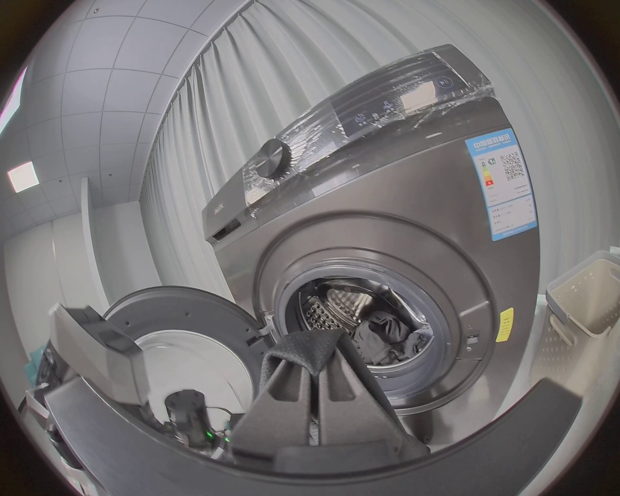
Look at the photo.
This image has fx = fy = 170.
**Question:** Is the spot at 335,197 at a shallower depth than the spot at 161,203?
1) No 2) Yes
**Answer:** 2)

**Question:** What is the distance between the camera and the spot at 289,303?
1) 0.665 m 2) 0.160 m 3) 1.355 m 4) 0.327 m
**Answer:** 4)

**Question:** Need the farther of the spot at 408,108 and the spot at 276,130 from the camera.
1) the spot at 408,108 2) the spot at 276,130
**Answer:** 2)

**Question:** When you look at this picture and think about how far things are from the camera, which would you say is nearer, the spot at 360,188 or the spot at 165,202?
1) the spot at 360,188 2) the spot at 165,202
**Answer:** 1)

